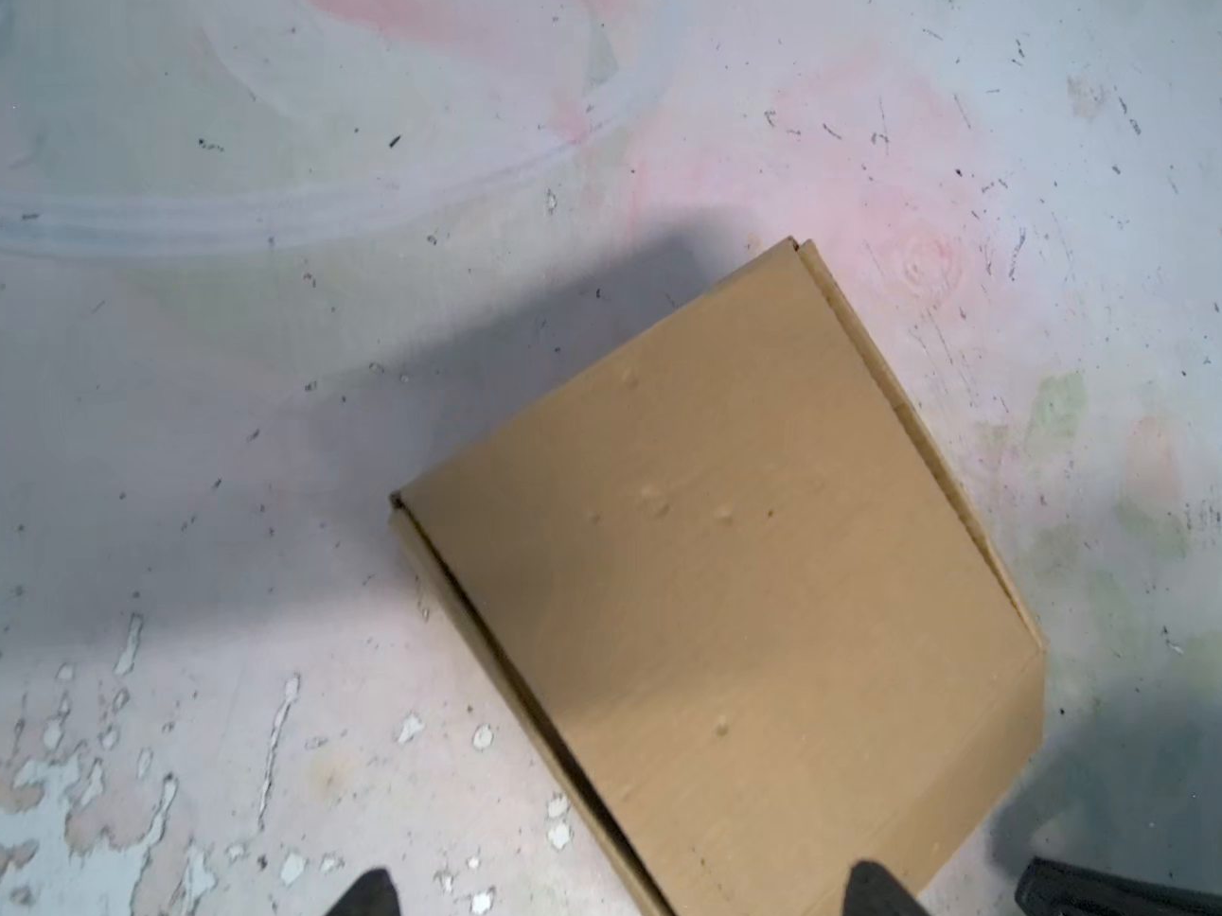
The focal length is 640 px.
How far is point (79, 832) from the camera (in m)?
0.180
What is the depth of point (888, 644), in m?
0.199
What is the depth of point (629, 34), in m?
0.262
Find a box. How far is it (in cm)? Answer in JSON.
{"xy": [708, 561], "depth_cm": 18.6}
